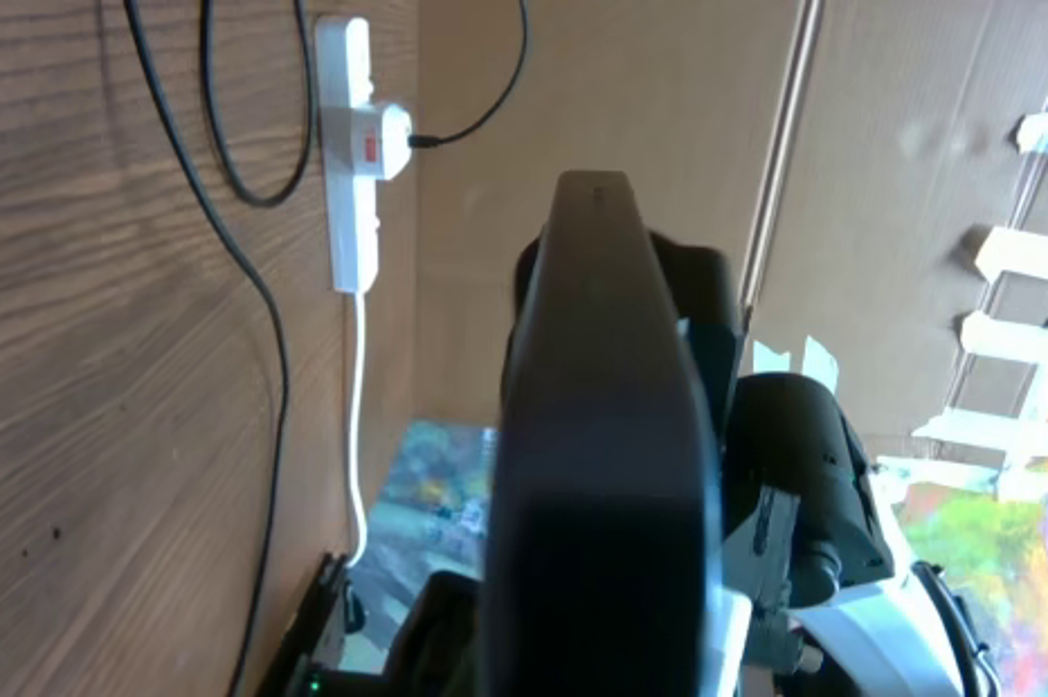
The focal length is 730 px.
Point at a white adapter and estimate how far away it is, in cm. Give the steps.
Pixel: (365, 127)
Edge pixels: (322, 156), (410, 149)
Apparent size = √((410 - 322)² + (156 - 149)²) = 88 px
Actual size ≈ 6.6 cm
Distance from the camera = focal length · actual size / apparent size = 730 · 6.6 / 88 = 54.8 cm
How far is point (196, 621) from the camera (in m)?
0.411
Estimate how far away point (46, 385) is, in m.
0.269
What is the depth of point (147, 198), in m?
0.323
